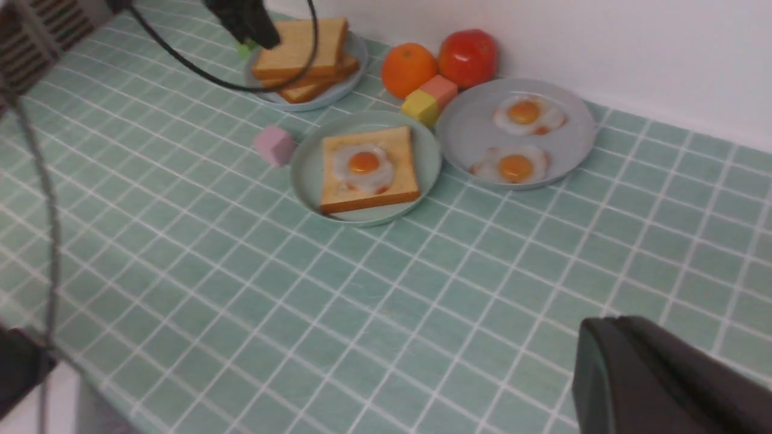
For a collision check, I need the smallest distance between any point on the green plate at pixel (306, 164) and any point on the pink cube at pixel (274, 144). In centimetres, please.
1.3
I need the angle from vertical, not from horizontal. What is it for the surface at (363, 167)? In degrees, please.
80
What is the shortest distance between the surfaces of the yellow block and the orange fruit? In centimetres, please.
1.3
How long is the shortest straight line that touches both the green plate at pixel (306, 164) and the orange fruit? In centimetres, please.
3.1
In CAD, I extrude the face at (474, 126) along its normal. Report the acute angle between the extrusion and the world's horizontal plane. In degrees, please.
87
